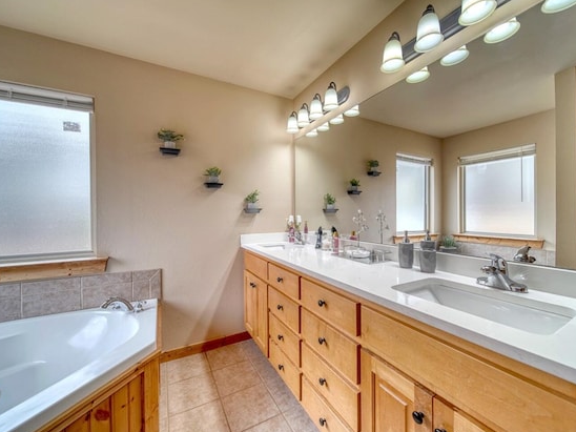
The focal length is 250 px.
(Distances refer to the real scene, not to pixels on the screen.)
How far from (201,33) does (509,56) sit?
1735mm

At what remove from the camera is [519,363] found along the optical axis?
0.54 meters

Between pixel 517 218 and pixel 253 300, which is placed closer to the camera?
pixel 517 218

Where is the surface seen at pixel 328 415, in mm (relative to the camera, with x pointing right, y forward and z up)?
(189, 1144, -922)

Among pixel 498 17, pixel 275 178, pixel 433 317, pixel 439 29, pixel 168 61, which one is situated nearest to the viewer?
pixel 433 317

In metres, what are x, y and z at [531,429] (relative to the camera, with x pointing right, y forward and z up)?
(0.52, 0.52, -0.46)

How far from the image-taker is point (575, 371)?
0.46m

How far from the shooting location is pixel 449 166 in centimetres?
126

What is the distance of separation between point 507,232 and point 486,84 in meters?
0.66

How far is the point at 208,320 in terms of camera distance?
7.28 feet

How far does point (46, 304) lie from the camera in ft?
5.66

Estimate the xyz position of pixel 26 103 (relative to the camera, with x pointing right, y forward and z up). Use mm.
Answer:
(-1770, 1732, 763)

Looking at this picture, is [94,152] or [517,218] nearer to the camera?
[517,218]

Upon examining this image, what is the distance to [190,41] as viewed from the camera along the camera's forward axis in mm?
1771

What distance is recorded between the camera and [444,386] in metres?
0.68

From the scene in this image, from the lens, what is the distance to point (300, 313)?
1396 millimetres

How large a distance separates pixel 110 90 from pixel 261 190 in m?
1.39

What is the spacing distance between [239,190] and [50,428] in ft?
5.95

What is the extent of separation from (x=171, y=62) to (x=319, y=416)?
8.50 feet

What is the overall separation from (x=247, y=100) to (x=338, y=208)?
4.51 ft

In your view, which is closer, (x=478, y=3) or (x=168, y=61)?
(x=478, y=3)

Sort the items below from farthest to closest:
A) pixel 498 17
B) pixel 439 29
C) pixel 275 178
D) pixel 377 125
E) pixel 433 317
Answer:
1. pixel 275 178
2. pixel 377 125
3. pixel 439 29
4. pixel 498 17
5. pixel 433 317

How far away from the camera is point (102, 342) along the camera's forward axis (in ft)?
5.04
